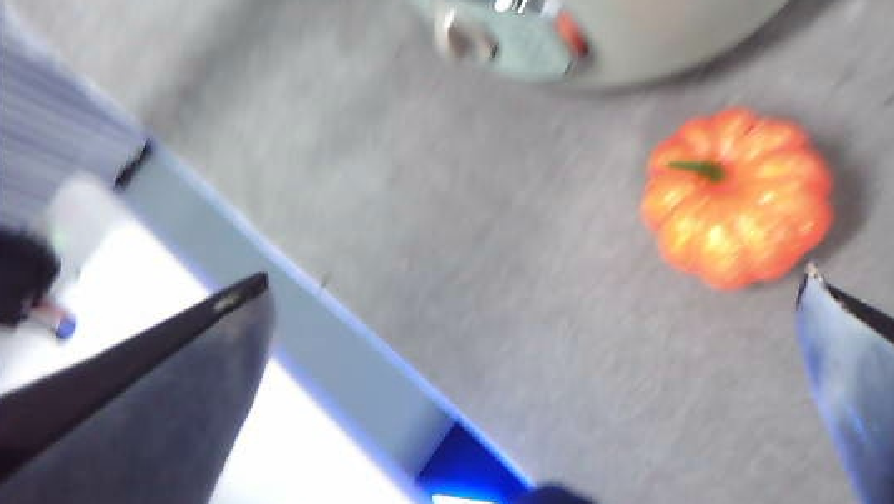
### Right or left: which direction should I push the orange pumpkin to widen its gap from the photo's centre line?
right

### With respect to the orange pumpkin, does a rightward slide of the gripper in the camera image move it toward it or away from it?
toward it

